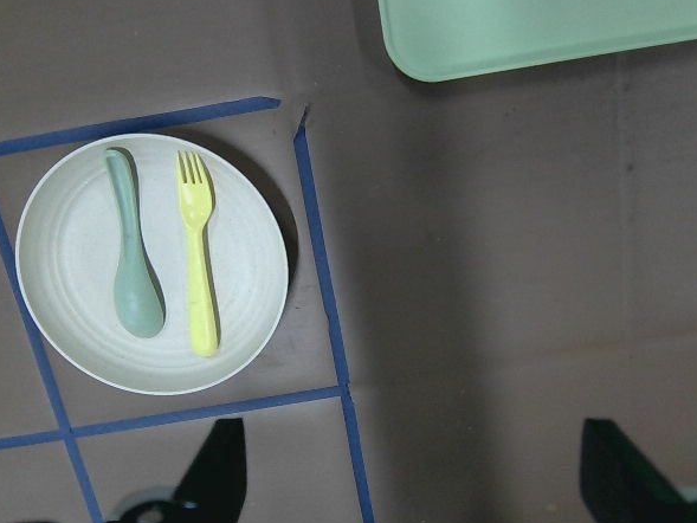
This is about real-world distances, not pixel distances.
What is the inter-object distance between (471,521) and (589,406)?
152 mm

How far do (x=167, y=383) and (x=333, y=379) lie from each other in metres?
0.138

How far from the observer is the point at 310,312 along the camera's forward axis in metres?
0.455

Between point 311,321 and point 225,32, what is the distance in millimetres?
229

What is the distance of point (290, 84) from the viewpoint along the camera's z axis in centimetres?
40.4

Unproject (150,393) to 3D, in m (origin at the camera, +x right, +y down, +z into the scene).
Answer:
(-0.153, 0.102, 0.433)

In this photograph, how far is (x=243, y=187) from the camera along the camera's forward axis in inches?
16.32

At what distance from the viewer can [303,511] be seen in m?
0.506

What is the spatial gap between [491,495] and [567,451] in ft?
0.258

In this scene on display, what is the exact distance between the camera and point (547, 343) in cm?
46.0

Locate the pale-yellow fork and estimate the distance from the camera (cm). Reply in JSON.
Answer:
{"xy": [195, 256], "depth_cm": 42.7}

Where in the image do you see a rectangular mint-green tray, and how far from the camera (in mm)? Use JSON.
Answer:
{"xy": [566, 18], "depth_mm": 389}

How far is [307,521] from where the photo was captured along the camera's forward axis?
0.509 metres

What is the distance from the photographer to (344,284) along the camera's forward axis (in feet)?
1.467

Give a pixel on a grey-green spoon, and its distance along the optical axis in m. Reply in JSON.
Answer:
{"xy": [131, 260], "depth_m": 0.430}

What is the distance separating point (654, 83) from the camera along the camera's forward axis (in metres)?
0.403

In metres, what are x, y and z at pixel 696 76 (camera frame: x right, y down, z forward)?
(0.259, -0.138, 0.401)

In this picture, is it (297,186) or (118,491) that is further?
(118,491)

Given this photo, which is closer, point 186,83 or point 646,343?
point 186,83

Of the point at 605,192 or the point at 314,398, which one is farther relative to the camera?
the point at 314,398
